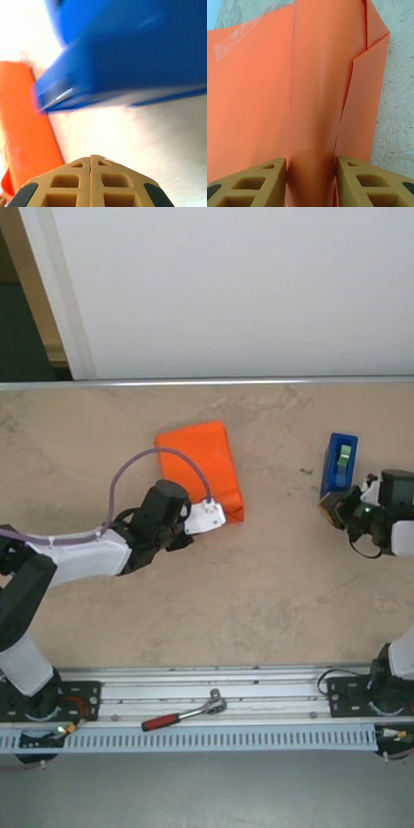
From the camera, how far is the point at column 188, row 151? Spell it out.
Four inches.

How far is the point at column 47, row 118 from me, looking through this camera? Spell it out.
Eleven inches.

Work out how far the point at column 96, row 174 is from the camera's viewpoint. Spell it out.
Three inches.

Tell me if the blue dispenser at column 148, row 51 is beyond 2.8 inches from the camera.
Nope.

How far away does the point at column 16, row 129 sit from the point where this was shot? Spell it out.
Nine inches.

